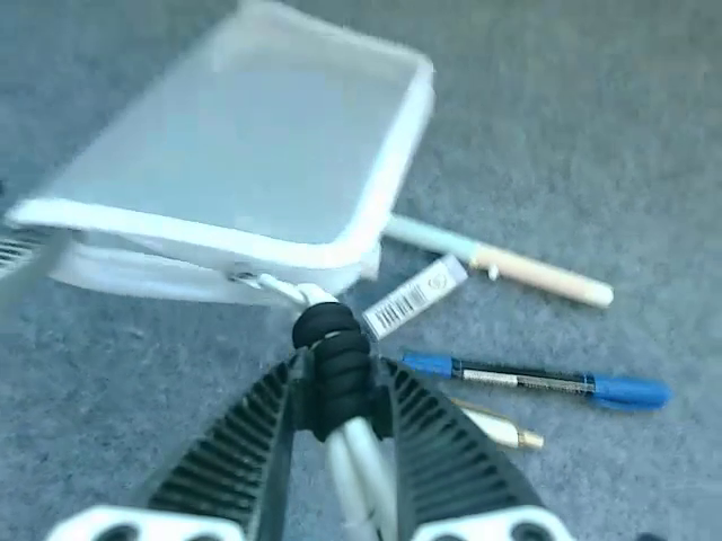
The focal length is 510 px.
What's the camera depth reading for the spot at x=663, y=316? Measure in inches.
approx. 11.4 in
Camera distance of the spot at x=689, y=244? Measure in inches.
approx. 12.0 in
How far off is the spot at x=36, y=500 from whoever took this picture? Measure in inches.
approx. 9.6 in
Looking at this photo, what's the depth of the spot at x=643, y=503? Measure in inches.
approx. 10.1 in
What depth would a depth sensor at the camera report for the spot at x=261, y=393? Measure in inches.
approx. 4.3 in
